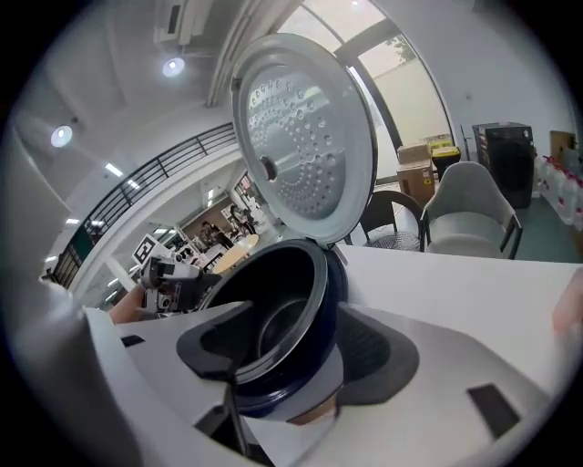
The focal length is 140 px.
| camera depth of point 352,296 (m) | 0.3 |
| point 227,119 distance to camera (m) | 4.5 |
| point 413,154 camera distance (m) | 1.7 |
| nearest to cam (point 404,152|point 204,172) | point 404,152 |
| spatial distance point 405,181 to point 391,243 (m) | 1.6 |
